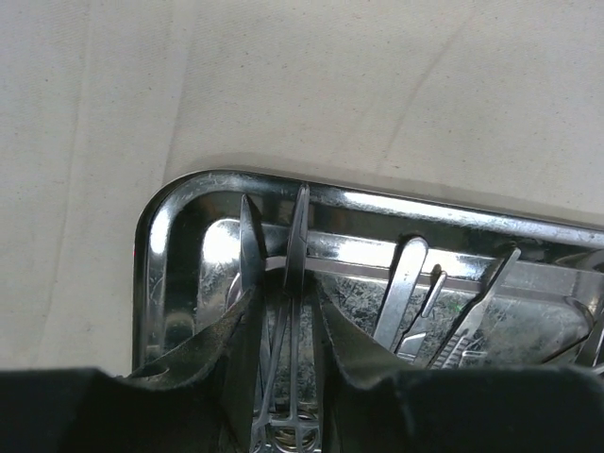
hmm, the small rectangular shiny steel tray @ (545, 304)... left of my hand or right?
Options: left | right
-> right
